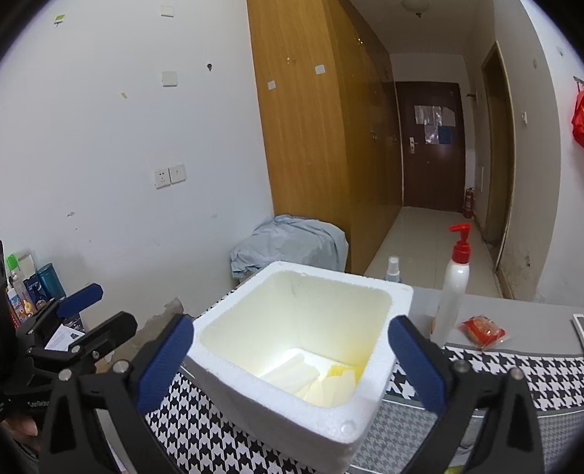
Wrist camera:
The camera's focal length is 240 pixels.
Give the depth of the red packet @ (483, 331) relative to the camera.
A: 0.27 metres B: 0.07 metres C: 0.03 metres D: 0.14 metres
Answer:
A
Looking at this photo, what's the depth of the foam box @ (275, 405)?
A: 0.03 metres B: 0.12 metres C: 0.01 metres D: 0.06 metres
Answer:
B
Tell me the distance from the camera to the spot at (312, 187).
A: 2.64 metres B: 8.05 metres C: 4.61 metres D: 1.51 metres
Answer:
D
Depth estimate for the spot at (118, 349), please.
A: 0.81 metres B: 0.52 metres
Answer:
A
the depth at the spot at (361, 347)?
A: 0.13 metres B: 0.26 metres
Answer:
B
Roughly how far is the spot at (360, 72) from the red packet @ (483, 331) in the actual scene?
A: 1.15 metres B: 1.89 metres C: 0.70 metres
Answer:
B
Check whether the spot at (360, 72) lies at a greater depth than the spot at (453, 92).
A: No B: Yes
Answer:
A
